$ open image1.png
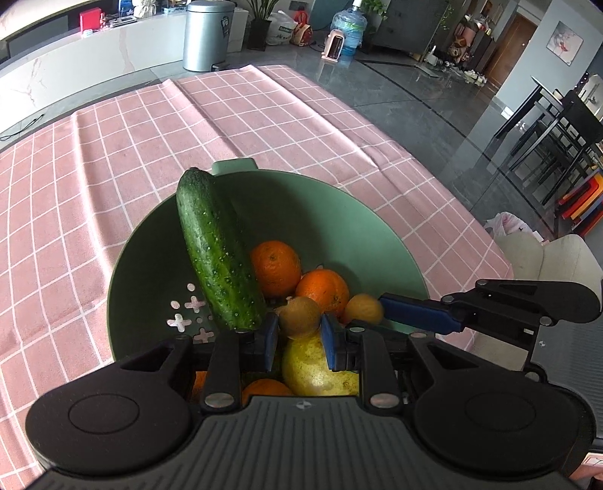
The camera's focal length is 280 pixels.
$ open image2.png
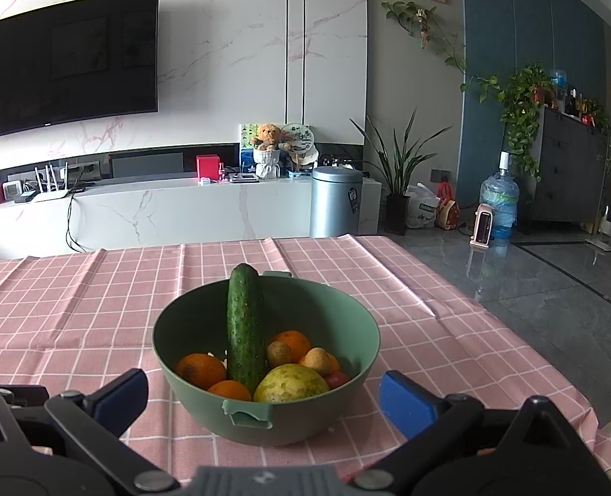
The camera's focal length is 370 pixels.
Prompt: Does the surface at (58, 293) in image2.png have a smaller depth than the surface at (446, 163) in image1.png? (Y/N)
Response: Y

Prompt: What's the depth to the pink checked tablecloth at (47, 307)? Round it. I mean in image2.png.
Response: 0.45 meters

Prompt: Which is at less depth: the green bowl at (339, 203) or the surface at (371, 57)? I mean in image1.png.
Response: the green bowl at (339, 203)

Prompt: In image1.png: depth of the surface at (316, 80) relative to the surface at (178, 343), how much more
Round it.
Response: 1.33 meters

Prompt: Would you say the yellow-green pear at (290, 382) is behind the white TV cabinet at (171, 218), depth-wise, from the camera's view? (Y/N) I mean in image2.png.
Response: N

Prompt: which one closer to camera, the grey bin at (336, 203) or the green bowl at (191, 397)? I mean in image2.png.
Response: the green bowl

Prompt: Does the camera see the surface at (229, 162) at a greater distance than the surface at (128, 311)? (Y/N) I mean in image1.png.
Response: Y

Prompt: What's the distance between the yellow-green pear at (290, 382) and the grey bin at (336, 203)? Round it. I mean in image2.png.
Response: 1.52 meters

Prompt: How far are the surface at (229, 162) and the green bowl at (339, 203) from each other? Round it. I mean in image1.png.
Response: 0.09 meters

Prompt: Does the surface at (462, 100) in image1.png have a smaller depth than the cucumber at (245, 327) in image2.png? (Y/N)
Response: N

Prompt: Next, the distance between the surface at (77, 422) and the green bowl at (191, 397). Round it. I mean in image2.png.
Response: 0.19 meters

